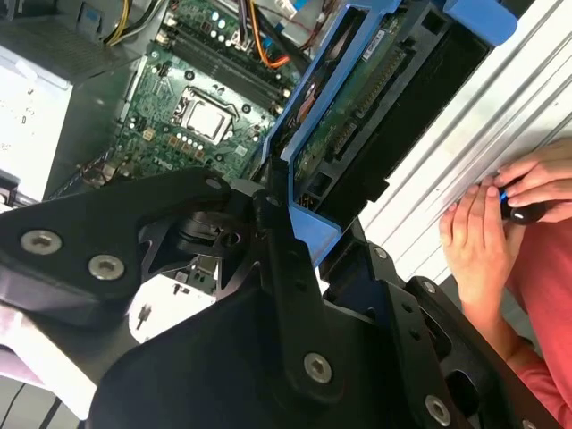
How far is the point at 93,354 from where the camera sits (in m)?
0.065

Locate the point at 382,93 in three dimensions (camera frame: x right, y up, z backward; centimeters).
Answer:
(3.0, 3.7, -10.9)

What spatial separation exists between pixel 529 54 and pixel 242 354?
1.629 feet

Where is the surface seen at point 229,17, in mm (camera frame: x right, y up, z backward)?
(-60, 210, -380)

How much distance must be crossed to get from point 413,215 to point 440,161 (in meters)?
0.090

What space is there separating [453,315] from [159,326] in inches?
25.58

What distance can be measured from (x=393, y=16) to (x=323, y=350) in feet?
0.336

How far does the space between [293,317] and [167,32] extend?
0.395 metres

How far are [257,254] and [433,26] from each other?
81 mm

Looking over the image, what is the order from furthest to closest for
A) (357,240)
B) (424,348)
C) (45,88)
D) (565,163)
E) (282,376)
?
(565,163) → (45,88) → (357,240) → (424,348) → (282,376)

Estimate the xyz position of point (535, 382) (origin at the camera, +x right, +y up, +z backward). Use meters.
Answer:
(0.416, -0.283, -0.579)

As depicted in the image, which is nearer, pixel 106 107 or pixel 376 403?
pixel 376 403

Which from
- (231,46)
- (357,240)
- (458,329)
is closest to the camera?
(458,329)

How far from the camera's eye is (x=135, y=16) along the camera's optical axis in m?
0.386

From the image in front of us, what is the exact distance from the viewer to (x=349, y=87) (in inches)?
4.83

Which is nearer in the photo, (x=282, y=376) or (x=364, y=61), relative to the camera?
(x=282, y=376)

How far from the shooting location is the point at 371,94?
0.111 metres

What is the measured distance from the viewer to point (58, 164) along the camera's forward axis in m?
0.335

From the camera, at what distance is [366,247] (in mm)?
133

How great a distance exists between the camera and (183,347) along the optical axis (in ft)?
0.218

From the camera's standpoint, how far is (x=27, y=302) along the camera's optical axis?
6.4 cm

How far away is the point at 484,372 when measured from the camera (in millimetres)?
94

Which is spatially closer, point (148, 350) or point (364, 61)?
point (148, 350)
